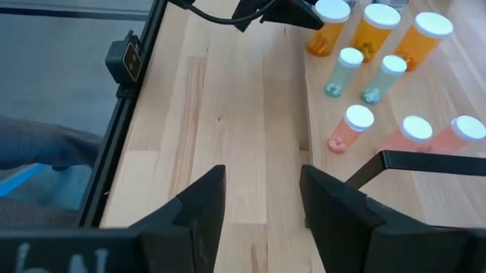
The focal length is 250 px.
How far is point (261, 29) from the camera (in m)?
0.465
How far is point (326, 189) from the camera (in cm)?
8.3
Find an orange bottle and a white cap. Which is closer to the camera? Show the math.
Orange bottle: at (358, 118), depth: about 23.3 cm
White cap: at (434, 26), depth: about 30.6 cm
Compare the depths: 23.3 < 30.6
Answer: orange bottle
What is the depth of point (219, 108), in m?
0.367
